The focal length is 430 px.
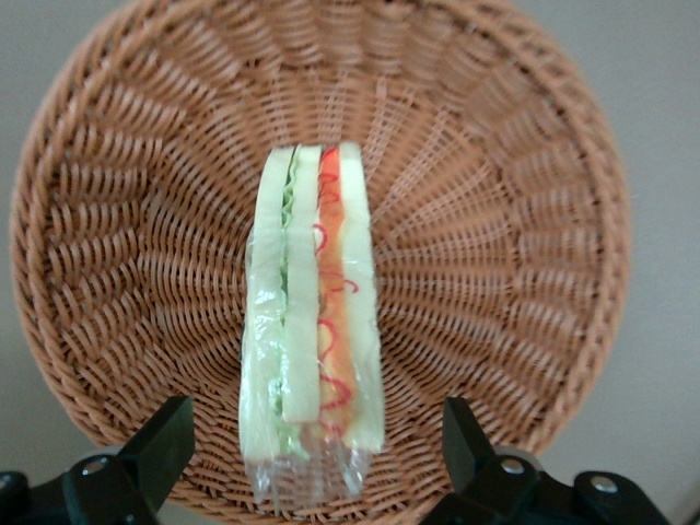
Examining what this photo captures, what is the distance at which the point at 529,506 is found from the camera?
95 millimetres

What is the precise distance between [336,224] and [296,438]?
0.290ft

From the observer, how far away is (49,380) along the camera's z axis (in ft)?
0.688

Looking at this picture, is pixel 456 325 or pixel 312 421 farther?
pixel 456 325

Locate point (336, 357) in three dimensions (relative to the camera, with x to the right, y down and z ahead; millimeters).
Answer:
(-6, 31, 149)

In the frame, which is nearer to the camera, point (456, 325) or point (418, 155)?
point (418, 155)

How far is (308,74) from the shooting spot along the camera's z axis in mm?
219

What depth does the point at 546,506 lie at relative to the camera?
9.8 centimetres

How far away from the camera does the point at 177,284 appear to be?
0.244 meters

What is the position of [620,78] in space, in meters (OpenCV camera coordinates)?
(0.146, -0.104, 0.230)

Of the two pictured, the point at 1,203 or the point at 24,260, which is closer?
the point at 24,260

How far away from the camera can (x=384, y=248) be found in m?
0.241

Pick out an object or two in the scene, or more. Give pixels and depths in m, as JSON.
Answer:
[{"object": "sandwich", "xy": [312, 328], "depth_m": 0.154}]

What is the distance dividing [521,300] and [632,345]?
89 millimetres

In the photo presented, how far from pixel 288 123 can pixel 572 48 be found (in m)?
0.158

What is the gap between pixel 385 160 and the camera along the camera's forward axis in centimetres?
23.1

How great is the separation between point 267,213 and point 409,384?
143 mm

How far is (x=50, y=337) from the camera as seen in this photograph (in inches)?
8.07
